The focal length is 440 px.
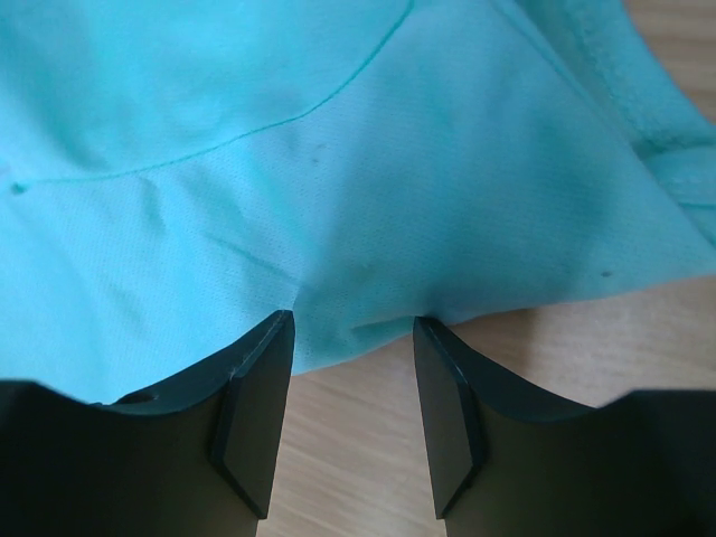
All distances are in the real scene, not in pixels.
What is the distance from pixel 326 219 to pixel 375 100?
4.0 cm

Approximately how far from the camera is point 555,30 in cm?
11.6

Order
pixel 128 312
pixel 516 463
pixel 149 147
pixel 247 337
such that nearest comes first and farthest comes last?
1. pixel 516 463
2. pixel 247 337
3. pixel 149 147
4. pixel 128 312

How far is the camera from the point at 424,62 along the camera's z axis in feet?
0.42

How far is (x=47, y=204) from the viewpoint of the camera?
0.18m

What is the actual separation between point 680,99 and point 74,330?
0.781 feet

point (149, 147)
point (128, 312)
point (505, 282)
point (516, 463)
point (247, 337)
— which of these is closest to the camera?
point (516, 463)

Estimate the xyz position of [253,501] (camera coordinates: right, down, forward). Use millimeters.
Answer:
(-23, 52, 96)

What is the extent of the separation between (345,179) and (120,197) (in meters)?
0.09

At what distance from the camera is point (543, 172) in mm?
126

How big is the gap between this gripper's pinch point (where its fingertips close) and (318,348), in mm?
19

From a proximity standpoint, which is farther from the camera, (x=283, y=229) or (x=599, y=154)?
(x=283, y=229)

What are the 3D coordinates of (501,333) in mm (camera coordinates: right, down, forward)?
(47, 22, 144)

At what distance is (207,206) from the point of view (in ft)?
0.52

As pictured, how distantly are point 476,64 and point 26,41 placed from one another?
16.8 centimetres

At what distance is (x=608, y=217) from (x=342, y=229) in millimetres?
78

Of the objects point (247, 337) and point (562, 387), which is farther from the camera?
point (562, 387)

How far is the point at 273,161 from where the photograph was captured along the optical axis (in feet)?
0.47

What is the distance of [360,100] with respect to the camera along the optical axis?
134 mm

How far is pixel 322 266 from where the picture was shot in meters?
0.15

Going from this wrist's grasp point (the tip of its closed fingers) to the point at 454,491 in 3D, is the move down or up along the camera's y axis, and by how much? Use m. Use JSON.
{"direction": "down", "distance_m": 0.027}

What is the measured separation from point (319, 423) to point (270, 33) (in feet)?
0.47

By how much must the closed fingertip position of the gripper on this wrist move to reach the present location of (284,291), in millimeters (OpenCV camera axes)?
(-23, -10, 5)

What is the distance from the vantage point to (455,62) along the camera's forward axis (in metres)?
0.12

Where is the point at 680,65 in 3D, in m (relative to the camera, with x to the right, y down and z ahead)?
(0.083, -0.052, 0.112)

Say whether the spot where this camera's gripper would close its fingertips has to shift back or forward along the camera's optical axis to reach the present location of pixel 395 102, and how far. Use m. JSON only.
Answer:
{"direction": "back", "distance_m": 0.018}

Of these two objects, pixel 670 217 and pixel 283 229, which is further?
pixel 283 229
